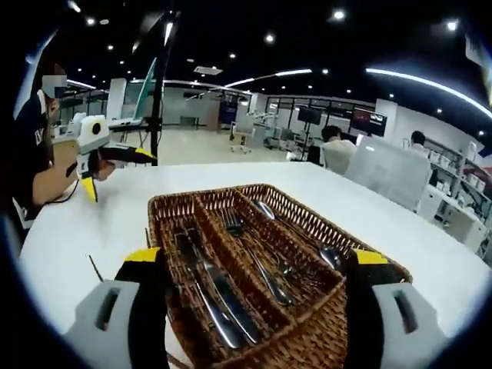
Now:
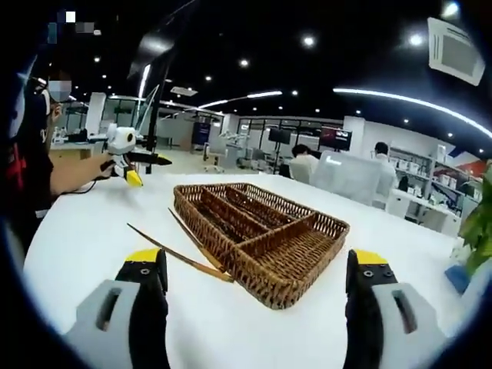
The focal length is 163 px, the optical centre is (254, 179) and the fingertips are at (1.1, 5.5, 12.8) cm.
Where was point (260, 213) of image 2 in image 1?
[277, 241]
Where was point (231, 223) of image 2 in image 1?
[225, 268]
